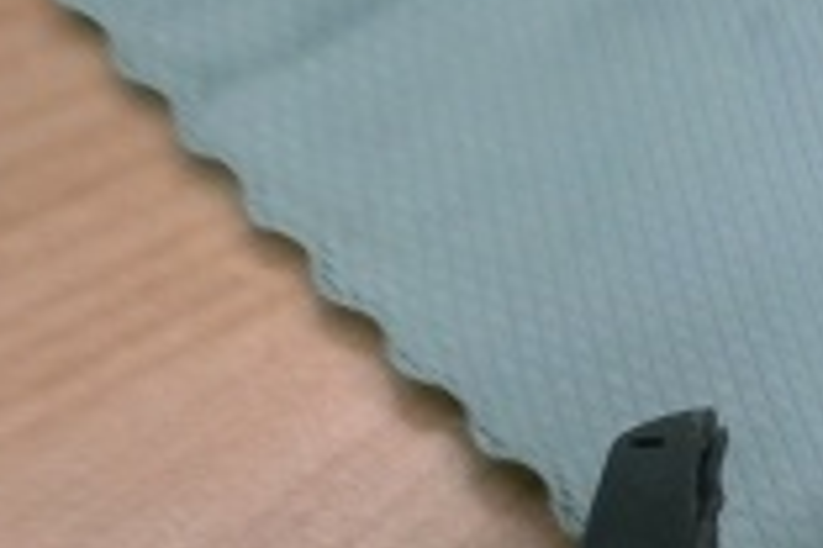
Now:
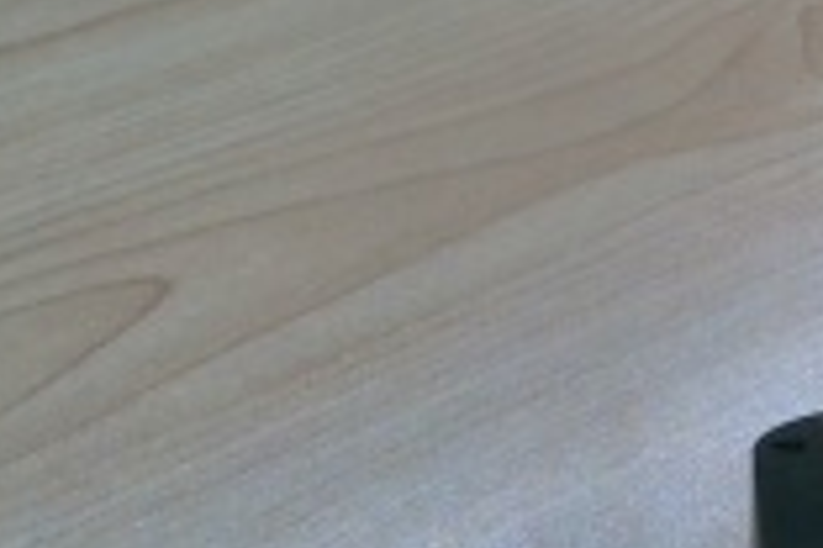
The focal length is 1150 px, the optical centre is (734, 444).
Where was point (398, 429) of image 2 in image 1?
out of view
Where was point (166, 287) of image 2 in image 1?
out of view
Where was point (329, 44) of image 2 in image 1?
out of view
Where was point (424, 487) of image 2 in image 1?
out of view
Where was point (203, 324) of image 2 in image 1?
out of view
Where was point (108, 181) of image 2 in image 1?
out of view
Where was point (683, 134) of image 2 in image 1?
out of view
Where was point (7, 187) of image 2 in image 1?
out of view
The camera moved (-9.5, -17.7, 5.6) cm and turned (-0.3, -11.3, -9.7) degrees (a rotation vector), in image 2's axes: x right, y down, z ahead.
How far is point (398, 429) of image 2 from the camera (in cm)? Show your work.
Match in image 1: out of view, so can't triangulate
Depth by eye: about 14.7 cm
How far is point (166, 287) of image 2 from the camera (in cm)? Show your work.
Match in image 1: out of view, so can't triangulate
Depth by eye: about 15.3 cm
